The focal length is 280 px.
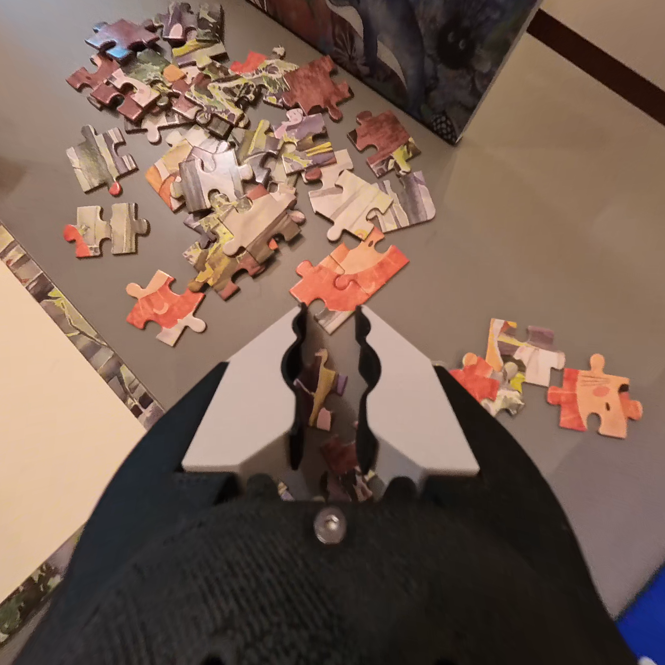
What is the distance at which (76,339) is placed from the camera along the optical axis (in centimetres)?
15.4

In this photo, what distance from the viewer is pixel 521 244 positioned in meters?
0.161

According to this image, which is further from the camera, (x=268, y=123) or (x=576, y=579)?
(x=268, y=123)

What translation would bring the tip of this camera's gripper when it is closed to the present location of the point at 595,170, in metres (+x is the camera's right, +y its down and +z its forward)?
(0.157, -0.082, 0.014)

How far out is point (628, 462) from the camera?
144 millimetres

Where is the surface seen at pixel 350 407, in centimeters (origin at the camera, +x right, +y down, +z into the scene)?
(1.0, 4.0, 14.9)

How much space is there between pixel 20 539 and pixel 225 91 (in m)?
0.268

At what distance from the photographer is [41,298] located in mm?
157

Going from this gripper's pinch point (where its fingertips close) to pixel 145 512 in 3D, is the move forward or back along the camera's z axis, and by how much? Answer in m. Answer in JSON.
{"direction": "back", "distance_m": 0.098}

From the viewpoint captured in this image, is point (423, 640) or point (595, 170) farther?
point (595, 170)

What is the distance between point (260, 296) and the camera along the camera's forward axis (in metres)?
0.158

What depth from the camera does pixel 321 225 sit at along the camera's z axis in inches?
6.44

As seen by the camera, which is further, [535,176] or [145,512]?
[535,176]

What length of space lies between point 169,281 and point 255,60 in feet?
0.496

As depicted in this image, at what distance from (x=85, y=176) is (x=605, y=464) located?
1.087 ft

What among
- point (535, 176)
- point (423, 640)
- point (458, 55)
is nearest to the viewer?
point (423, 640)

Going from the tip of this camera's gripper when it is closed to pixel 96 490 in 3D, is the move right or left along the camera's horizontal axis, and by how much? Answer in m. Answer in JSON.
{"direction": "left", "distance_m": 0.121}

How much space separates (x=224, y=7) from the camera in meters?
0.184

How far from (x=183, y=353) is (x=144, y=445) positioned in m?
0.095

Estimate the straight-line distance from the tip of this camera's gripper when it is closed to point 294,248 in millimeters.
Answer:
42

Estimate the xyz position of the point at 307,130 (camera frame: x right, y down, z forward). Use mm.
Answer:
(-15, -122, 168)

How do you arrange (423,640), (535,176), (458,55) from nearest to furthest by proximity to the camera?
(423,640) < (458,55) < (535,176)

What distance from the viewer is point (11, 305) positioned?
157mm

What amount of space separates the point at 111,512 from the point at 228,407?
3.0 cm

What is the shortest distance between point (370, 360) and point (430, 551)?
0.202 feet

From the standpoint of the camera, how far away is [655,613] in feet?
0.412

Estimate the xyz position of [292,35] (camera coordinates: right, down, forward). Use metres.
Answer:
(-0.026, -0.192, 0.180)
